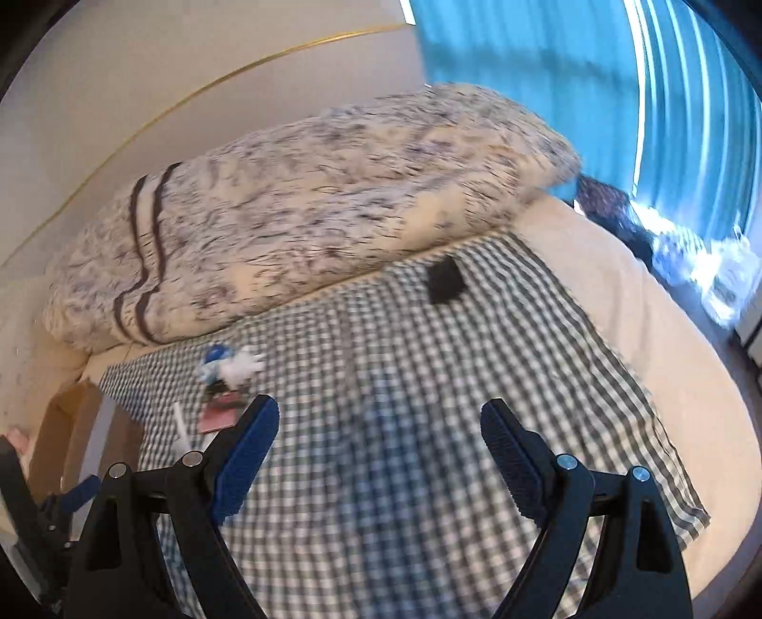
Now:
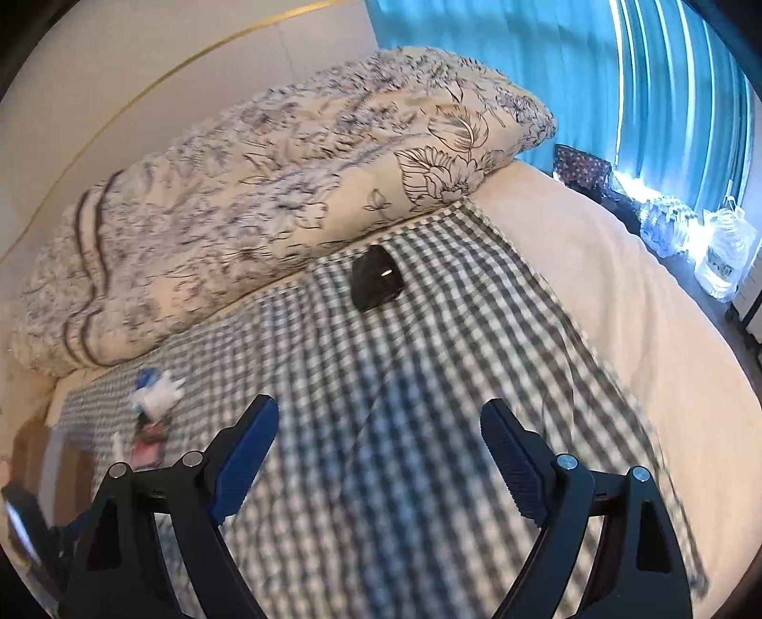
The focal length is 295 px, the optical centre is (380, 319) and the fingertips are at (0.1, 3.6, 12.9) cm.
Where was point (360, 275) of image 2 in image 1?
[438, 277]
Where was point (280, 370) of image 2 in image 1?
[371, 345]
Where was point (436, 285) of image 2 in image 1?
[489, 290]
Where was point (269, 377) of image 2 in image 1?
[360, 350]
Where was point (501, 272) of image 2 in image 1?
[539, 284]
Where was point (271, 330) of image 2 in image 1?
[358, 315]
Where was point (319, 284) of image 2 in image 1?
[399, 282]
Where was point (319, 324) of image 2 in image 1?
[402, 312]
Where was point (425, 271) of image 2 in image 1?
[481, 278]
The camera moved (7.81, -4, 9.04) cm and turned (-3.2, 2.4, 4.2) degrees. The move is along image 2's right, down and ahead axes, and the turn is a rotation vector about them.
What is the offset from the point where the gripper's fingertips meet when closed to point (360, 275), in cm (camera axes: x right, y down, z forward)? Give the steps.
In image 1: (438, 277)
Lens distortion: small
Without the rotation = (438, 277) rotated by (3.2, -2.4, -4.2) degrees = (422, 257)
Disparity in x = 422 - 360 = 62 px
Pixels from centre = 422 - 380 = 42 px
Depth = (focal length · move right - pixels from centre · move ahead) / disparity = (295 · 7.81 - 42 · 9.04) / 62 = (2303.95 - 379.68) / 62 = 1924.27 / 62 = 31.0 cm
Right of the camera = (x - centre x) · depth / focal length = (360 - 380) · 31.0 / 295 = -2.1 cm
Down from the camera = (y - centre y) · depth / focal length = (275 - 319) · 31.0 / 295 = -4.6 cm
Offset = (right, down, depth) - fingertips = (-2.1, -4.6, 31.0) - (0.1, 3.6, 12.9) = (-2.2, -8.2, 18.1) cm
Between the fingers? no
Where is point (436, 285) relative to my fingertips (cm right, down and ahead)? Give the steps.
In image 1: (489, 290)
Lens distortion: too large to triangulate
Depth by eye ≈ 31.5 cm
Right of the camera = (x - centre x) · depth / focal length = (436 - 380) · 31.5 / 295 = 6.0 cm
Down from the camera = (y - centre y) · depth / focal length = (285 - 319) · 31.5 / 295 = -3.6 cm
Offset = (right, down, depth) - fingertips = (6.0, -3.6, 31.5) - (0.1, 3.6, 12.9) = (5.9, -7.2, 18.6) cm
Between the fingers? no
